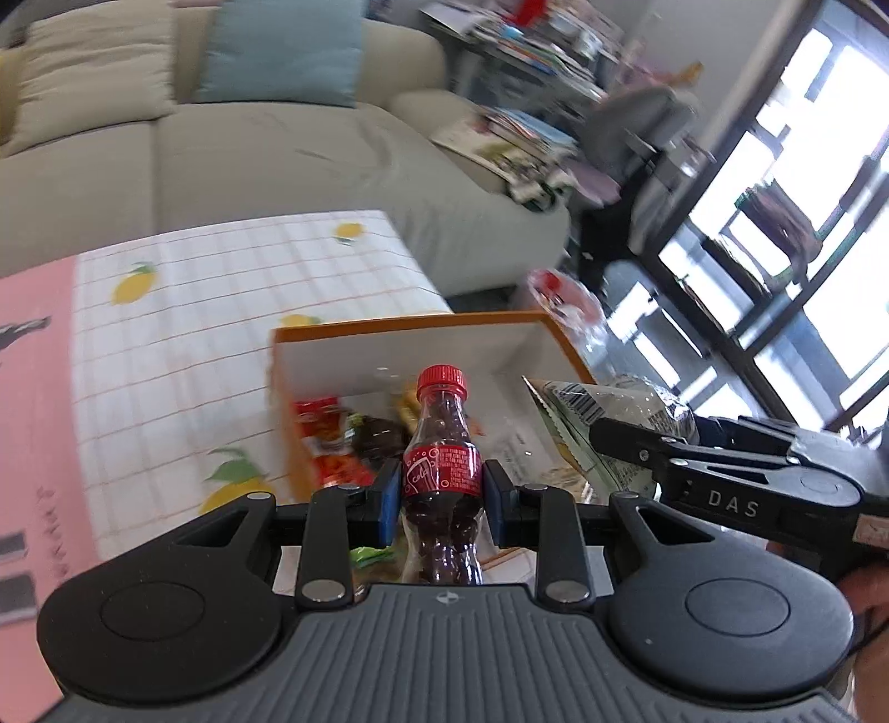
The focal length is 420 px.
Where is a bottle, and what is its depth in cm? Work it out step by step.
Pixel: (443, 462)
Opposite edges: (404, 474), (480, 474)
Size in pixels = 480 − 404 = 76 px
Actual size ≈ 2.5 cm
Depth = focal length × actual size ÷ size in pixels = 420 × 2.5 ÷ 76 = 13.8 cm
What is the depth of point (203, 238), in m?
0.49
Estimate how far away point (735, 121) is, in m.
1.42
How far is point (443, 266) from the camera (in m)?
0.92
